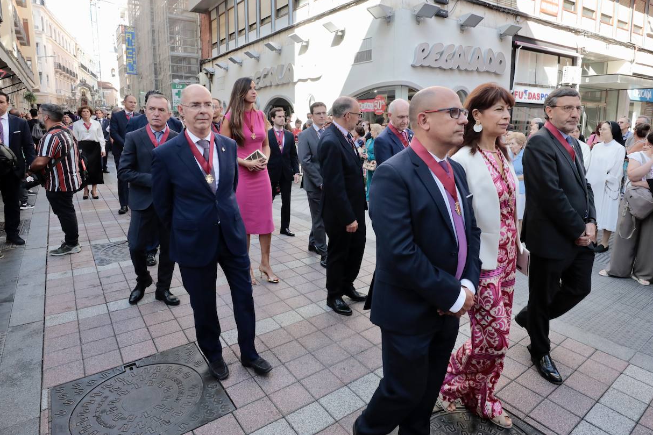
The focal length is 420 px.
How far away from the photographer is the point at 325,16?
677 inches

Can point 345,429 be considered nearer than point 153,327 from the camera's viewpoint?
Yes

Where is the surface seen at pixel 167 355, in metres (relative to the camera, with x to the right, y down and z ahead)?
(-1.28, 1.12, 3.36)

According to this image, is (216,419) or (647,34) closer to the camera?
(216,419)

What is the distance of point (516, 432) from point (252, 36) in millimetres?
23976

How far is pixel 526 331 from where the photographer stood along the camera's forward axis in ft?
12.7

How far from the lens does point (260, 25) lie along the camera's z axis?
22181 millimetres

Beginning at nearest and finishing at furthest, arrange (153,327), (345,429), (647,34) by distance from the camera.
(345,429), (153,327), (647,34)

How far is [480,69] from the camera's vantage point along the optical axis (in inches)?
641

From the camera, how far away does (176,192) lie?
2.91 m

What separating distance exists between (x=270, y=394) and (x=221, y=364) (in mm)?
452

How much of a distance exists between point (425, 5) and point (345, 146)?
12132 millimetres

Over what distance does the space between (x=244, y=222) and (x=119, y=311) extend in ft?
5.27

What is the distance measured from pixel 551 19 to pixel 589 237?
20000mm

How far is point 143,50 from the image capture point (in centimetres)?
4145

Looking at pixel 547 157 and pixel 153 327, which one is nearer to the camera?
pixel 547 157

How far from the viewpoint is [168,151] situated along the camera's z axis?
112 inches

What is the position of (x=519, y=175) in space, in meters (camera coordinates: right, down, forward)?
(2.95, -0.65, 6.51)

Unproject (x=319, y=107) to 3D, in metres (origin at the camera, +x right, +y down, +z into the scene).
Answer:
(-0.10, -1.64, 6.23)

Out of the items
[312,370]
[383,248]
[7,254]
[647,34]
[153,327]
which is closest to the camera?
[383,248]

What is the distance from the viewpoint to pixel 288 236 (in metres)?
7.14

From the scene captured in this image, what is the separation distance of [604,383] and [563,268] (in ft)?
2.99

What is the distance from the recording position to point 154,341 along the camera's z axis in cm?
359
